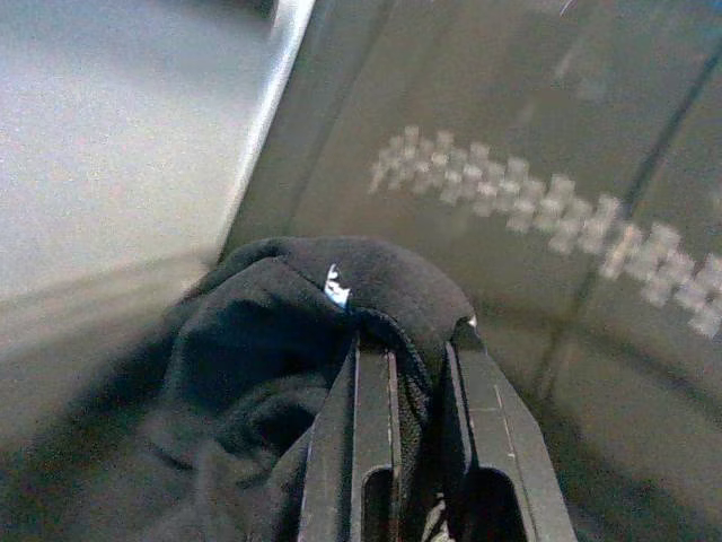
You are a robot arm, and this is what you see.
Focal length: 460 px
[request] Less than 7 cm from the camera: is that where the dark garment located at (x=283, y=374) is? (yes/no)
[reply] No.
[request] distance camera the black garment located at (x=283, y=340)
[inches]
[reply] 4.3 in from the camera.
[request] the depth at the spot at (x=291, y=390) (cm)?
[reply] It's 11.1 cm away.
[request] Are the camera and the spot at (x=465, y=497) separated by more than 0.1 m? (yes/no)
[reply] No.
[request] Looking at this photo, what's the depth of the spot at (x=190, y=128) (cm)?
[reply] 33.3 cm, roughly.
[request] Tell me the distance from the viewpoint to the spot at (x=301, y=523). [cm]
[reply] Close to 6.1 cm.
